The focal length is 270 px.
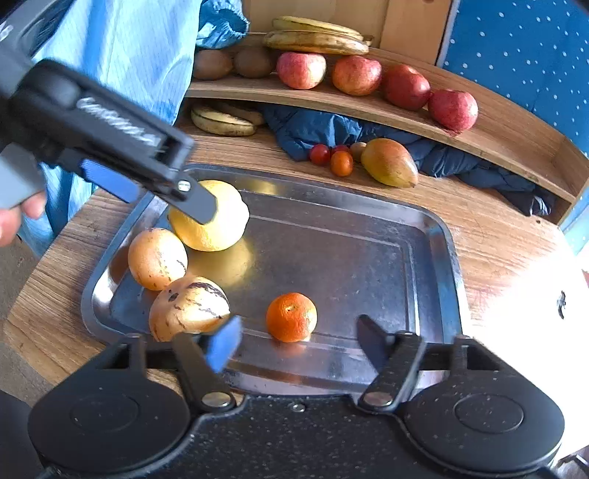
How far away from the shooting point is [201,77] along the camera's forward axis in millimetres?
325

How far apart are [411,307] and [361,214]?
0.357 feet

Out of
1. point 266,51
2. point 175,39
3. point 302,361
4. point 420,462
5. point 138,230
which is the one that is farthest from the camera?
point 266,51

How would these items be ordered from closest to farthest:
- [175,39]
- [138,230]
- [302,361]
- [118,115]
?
1. [118,115]
2. [302,361]
3. [138,230]
4. [175,39]

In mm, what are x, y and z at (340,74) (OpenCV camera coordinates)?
(56, -234, 303)

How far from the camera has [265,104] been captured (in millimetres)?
344

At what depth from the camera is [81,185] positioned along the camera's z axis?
23.1 centimetres

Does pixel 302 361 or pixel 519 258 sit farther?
pixel 519 258

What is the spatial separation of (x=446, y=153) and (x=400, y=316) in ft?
0.834

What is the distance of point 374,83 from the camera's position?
1.001 ft

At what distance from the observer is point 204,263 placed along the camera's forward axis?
0.217 metres

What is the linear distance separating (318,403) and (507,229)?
37.5 centimetres

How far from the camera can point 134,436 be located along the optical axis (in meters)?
0.038

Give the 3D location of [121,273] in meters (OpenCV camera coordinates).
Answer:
(-0.149, 0.017, 0.197)

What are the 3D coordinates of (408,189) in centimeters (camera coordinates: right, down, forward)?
(13.6, -7.7, 31.3)

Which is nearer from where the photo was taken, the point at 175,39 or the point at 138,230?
the point at 138,230

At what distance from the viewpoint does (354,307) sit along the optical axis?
205 millimetres

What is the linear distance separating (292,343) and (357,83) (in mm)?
315

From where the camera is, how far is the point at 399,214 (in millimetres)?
270

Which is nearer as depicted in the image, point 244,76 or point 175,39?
point 175,39

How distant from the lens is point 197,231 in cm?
19.2

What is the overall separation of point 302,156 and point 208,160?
115 millimetres

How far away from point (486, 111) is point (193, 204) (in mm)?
460
